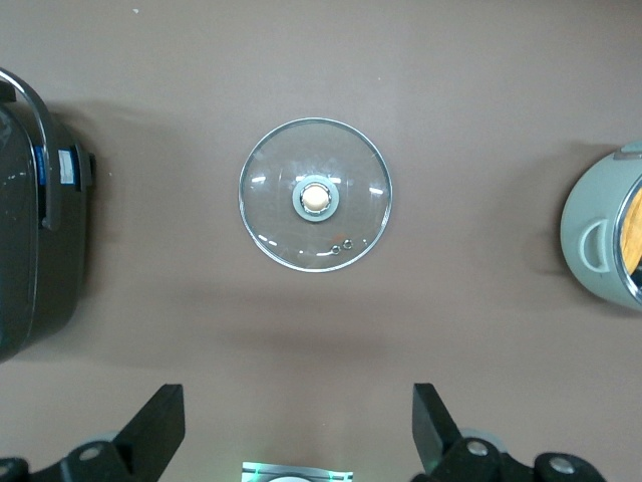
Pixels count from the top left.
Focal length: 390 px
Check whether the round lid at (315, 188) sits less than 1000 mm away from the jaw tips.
yes
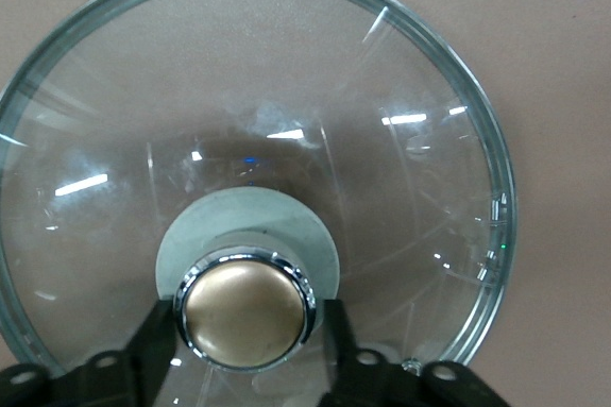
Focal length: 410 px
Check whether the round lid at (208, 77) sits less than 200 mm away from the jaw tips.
yes
